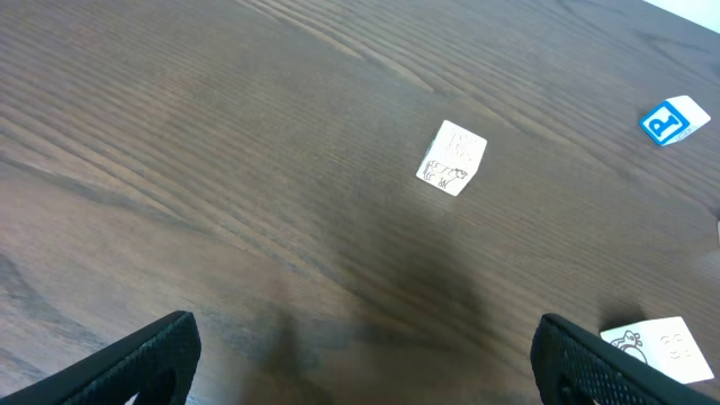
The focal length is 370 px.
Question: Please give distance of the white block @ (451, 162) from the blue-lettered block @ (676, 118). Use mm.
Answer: 229 mm

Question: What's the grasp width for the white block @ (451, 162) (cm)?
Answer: 3.1 cm

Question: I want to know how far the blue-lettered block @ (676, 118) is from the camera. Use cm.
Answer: 30.0 cm

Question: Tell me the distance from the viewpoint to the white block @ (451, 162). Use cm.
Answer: 21.7 cm

